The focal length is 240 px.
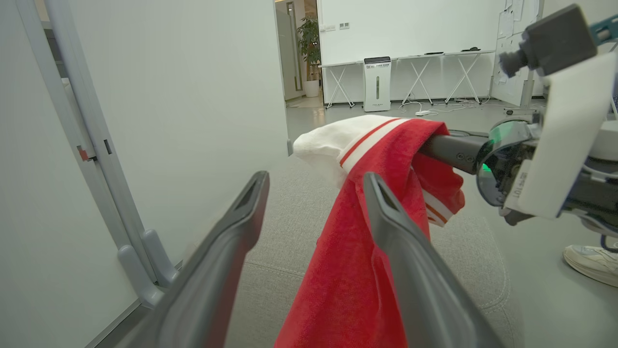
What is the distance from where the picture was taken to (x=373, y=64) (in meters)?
3.153

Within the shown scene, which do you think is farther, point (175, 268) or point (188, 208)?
point (188, 208)

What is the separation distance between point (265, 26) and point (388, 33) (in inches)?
109.27

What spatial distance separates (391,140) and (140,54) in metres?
0.707

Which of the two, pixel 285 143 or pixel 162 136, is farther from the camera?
pixel 285 143

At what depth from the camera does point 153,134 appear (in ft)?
2.119

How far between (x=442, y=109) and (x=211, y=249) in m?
3.646

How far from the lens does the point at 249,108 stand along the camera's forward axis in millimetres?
1062

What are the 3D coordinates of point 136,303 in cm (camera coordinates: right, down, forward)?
(-46.6, 36.5, 61.2)

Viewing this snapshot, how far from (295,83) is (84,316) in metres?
4.753

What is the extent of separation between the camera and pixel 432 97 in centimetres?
347.6

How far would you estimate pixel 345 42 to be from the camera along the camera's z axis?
3.548 meters

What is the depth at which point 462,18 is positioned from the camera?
288.5 centimetres

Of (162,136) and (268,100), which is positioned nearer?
(162,136)

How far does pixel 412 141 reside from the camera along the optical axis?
0.178 m

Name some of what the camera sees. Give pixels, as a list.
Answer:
- jersey (367, 241)

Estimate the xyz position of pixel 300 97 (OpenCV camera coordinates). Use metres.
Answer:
(-0.198, -1.496, 5.044)

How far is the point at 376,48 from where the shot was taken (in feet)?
11.195
